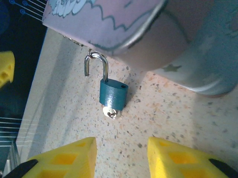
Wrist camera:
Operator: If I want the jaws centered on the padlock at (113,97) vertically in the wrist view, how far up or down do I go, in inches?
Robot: up by 0.5
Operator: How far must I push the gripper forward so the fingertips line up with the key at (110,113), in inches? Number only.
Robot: 2.0
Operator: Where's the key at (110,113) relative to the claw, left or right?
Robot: left
